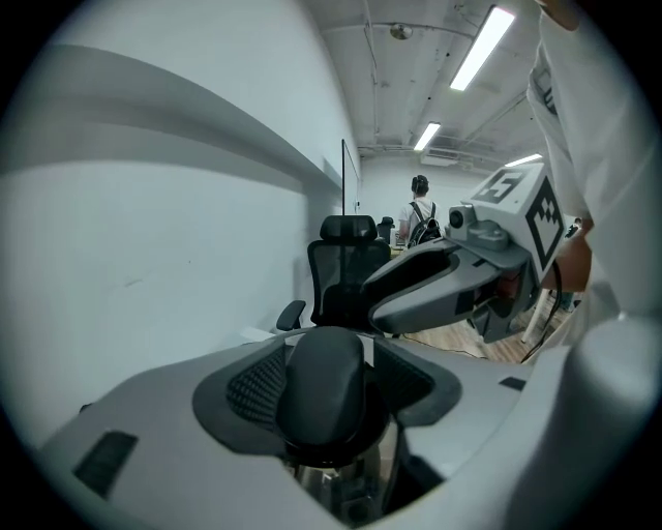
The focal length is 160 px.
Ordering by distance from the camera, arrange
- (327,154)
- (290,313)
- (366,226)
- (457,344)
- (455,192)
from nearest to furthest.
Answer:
(290,313) → (366,226) → (327,154) → (457,344) → (455,192)

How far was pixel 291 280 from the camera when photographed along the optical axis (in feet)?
3.33

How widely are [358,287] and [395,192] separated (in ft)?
12.89

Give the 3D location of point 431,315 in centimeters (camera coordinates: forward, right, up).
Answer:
(9.0, 6.7, -3.5)

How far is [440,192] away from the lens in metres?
3.52

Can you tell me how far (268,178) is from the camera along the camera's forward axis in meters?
0.70

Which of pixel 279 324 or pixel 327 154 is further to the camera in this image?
pixel 327 154

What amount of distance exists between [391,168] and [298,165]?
13.592ft

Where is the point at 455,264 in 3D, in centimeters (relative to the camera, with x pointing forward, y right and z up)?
(10.5, 9.9, -0.1)

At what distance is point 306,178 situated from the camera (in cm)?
113.5

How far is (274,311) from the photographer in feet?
2.75

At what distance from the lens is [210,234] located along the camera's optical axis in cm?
44.0

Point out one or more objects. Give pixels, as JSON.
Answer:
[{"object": "black handle", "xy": [325, 389]}]

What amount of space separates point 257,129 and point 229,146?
0.12m

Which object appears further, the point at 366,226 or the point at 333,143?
the point at 333,143

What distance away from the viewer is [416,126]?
2501 mm

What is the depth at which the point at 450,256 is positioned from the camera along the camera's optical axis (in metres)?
0.12

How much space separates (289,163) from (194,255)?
0.73 m
